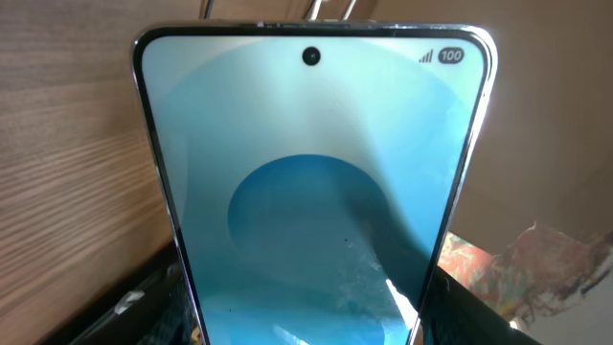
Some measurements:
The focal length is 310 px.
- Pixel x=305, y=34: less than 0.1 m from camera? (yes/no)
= yes
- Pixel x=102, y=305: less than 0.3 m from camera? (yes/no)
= no
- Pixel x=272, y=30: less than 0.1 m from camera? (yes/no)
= yes
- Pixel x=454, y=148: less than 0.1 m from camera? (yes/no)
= yes
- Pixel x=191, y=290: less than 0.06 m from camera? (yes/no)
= no
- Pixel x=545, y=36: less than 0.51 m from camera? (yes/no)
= no
